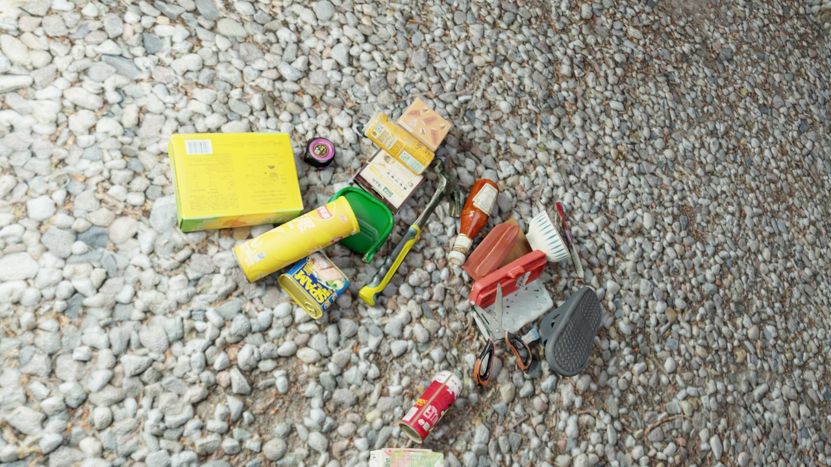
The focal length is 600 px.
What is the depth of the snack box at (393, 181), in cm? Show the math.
Edge pixels: (367, 161), (410, 196)
Actual span parallel to the image plane ≈ 11.4 cm
Span in the image = sqrt((410 - 367)^2 + (196 - 161)^2) = 55 px
Depth = focal length * actual span / span in the image = 600 * 11.4 / 55 = 124.4 cm
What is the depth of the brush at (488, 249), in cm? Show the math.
Edge pixels: (516, 223), (471, 277)
Actual span parallel to the image plane ≈ 14.5 cm
Span in the image = sqrt((516 - 471)^2 + (277 - 223)^2) = 70 px
Depth = focal length * actual span / span in the image = 600 * 14.5 / 70 = 124.3 cm
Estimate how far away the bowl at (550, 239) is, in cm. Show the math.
Edge pixels: (533, 217), (559, 261)
Actual span parallel to the image plane ≈ 11.3 cm
Span in the image = sqrt((559 - 533)^2 + (261 - 217)^2) = 51 px
Depth = focal length * actual span / span in the image = 600 * 11.3 / 51 = 132.9 cm
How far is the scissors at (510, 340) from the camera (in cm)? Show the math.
Edge pixels: (498, 284), (482, 387)
Actual span parallel to the image plane ≈ 20.7 cm
Span in the image = sqrt((498 - 482)^2 + (387 - 284)^2) = 104 px
Depth = focal length * actual span / span in the image = 600 * 20.7 / 104 = 119.4 cm
